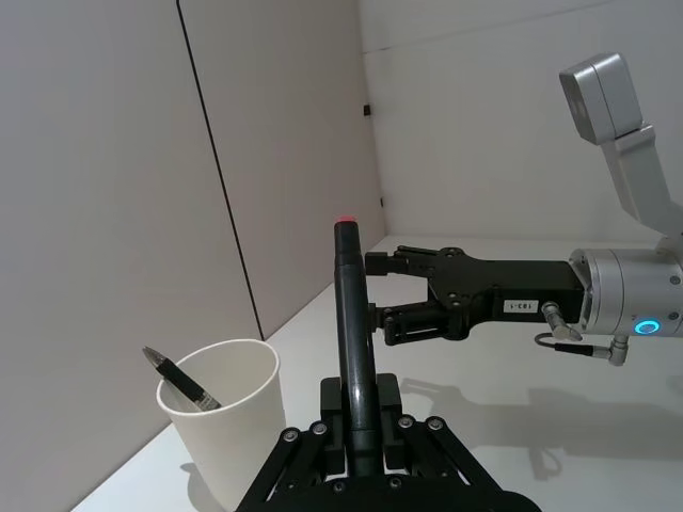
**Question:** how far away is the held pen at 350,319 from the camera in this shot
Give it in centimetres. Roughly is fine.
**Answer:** 18

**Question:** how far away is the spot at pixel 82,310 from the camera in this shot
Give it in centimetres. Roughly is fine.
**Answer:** 35

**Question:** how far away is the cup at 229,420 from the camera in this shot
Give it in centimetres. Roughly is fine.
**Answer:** 27

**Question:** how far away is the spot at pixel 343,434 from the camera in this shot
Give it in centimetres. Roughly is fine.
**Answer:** 15

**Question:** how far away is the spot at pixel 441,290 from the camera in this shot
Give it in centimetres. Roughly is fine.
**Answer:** 27

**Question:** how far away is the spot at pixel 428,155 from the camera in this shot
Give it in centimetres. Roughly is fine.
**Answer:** 75

